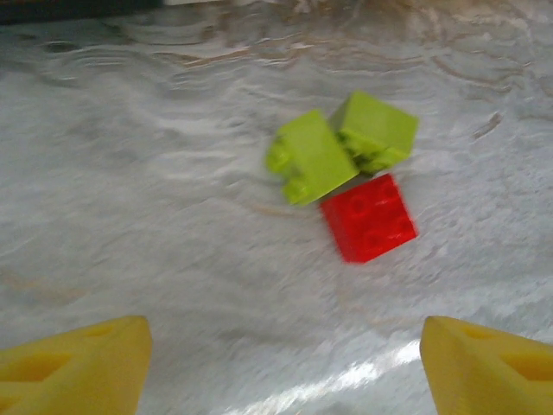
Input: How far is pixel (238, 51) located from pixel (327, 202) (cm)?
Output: They're about 8.6 cm apart.
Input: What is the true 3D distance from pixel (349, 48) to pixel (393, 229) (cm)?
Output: Roughly 10.0 cm.
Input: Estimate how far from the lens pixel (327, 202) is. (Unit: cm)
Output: Roughly 15.1 cm from the viewpoint.
